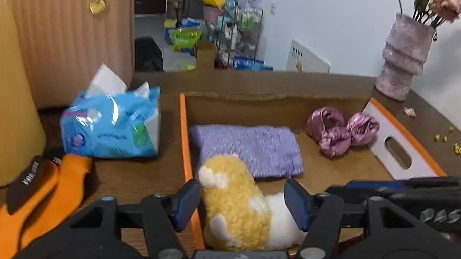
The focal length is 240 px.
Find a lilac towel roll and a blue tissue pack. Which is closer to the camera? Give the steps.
Lilac towel roll: pixel (270, 151), depth ≈ 30.1 cm
Blue tissue pack: pixel (121, 125), depth ≈ 26.9 cm
Compare the depths: 26.9 < 30.1
Closer to the camera: blue tissue pack
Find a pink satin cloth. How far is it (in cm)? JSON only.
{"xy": [326, 126], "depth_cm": 35.8}
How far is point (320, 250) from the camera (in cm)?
6.1
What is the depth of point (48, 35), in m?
0.253
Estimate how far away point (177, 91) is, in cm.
44.2
